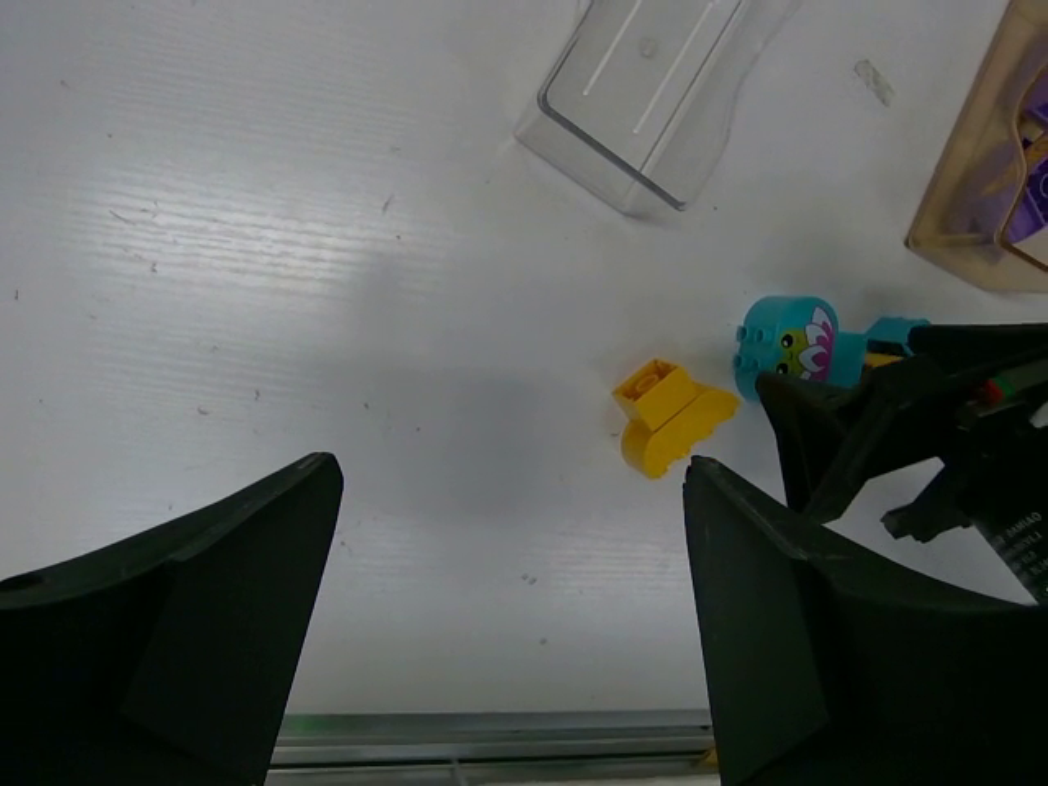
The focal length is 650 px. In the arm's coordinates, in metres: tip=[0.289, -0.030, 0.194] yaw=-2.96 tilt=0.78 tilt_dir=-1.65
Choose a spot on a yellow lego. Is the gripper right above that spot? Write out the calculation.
Yellow lego: pixel (672, 410)
Spot straight below the gripper: (425, 382)
Error right in the image ≈ 0.122 m
Error up in the image ≈ -0.013 m
Image right, in the arm's axes = (cos(yaw), sin(yaw)) = (cos(-2.96), sin(-2.96)) = (-0.984, -0.181)
Image up, in the arm's axes = (-sin(yaw), cos(yaw)) = (0.181, -0.984)
Move = error right * image right + error up * image up = 0.122 * (-0.984, -0.181) + (-0.013) * (0.181, -0.984) = (-0.122, -0.009) m
Goal = tip + move = (0.289, -0.030) + (-0.122, -0.009) = (0.167, -0.039) m
Length of the move = sqrt((-0.122)^2 + (-0.009)^2) = 0.122 m
Lined up (within 0.02 m)? 0.122 >= 0.02, so no
